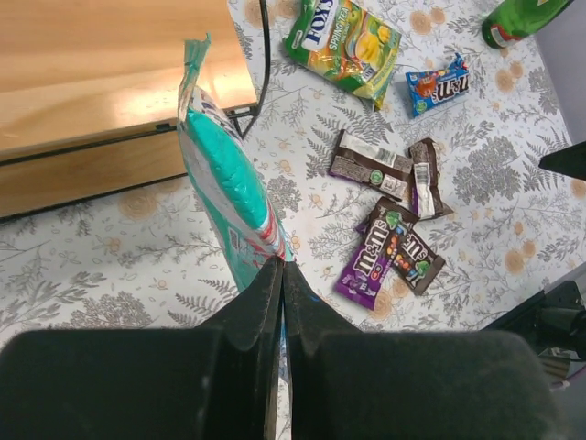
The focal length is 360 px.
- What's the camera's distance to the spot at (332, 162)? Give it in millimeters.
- 466 mm.
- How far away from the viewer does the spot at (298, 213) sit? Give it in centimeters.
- 45.4 cm.
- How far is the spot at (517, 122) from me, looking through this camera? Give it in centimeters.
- 60.2 cm.
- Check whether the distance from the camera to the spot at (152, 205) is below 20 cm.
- No.
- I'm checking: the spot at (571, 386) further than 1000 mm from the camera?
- No.
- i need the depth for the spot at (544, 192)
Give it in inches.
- 23.9 in.
